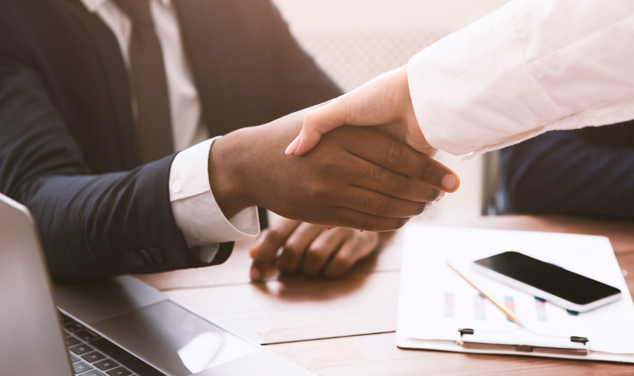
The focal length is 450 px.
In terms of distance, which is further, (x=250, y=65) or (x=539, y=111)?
(x=250, y=65)

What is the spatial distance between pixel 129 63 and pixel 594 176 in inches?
39.8

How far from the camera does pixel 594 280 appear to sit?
0.54 m

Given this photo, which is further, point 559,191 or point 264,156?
point 559,191

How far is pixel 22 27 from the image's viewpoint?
84 cm

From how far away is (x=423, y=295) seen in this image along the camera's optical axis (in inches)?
21.2

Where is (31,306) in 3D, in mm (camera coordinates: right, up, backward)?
(-177, -74, -278)

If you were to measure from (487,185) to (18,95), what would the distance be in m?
1.26

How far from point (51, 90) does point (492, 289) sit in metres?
0.88

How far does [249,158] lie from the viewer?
1.59 feet

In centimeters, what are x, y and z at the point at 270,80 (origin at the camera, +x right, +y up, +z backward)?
(-13, 29, -123)

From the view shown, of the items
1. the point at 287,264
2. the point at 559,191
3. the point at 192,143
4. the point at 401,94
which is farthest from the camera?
the point at 192,143

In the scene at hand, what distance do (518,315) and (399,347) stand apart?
0.44ft

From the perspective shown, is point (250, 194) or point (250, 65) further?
point (250, 65)

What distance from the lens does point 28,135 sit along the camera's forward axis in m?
0.74

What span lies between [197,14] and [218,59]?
0.11 metres

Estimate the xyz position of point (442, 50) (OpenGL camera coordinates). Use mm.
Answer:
(113, 123, -400)

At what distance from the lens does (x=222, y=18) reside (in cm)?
112

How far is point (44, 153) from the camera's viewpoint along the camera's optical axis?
28.9 inches

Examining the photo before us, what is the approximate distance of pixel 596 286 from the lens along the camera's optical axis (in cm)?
53

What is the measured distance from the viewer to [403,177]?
46 cm

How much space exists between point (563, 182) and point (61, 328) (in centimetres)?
94

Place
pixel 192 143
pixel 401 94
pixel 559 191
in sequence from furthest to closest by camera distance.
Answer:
pixel 192 143, pixel 559 191, pixel 401 94
